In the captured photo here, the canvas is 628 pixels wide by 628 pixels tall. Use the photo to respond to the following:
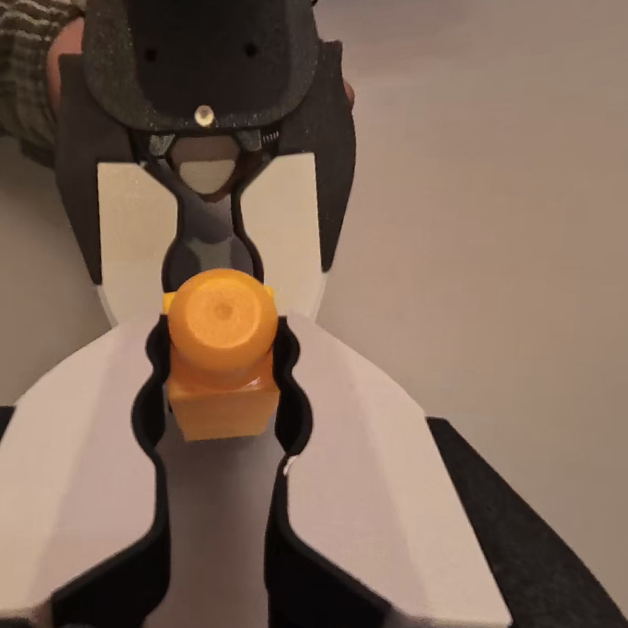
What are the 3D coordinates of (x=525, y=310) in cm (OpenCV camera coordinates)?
(10.5, 0.2, 30.5)

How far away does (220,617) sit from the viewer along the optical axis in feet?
0.75

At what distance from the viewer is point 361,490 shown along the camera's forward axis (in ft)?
0.26

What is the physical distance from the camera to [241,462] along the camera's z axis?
0.841ft

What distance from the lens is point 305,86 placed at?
0.17m

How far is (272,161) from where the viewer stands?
7.09 inches

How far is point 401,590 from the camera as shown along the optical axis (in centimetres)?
6.5

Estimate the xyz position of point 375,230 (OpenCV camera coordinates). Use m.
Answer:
(0.029, -0.044, 0.315)

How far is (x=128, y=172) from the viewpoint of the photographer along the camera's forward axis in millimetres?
170

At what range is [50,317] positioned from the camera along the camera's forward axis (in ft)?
0.90

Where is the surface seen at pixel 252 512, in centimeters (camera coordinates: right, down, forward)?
(-3.2, 9.8, 24.8)

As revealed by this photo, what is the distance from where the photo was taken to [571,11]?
1.279 ft
